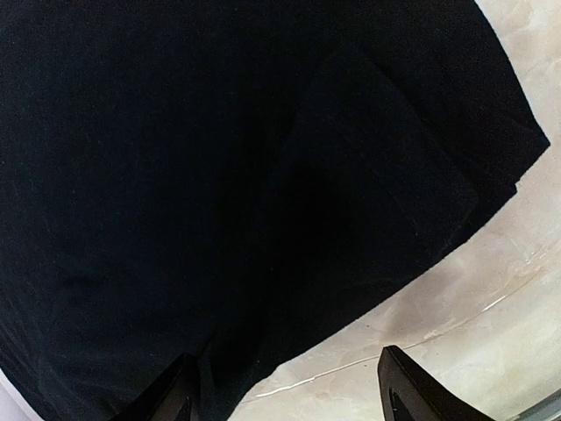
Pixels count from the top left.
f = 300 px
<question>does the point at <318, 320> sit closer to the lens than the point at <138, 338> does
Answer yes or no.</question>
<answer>yes</answer>
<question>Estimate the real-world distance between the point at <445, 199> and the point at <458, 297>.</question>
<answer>3.7 cm</answer>
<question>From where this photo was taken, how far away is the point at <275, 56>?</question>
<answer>8.5 cm</answer>
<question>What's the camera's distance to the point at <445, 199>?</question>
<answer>8.0 cm</answer>
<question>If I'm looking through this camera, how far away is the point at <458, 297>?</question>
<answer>8.9 cm</answer>
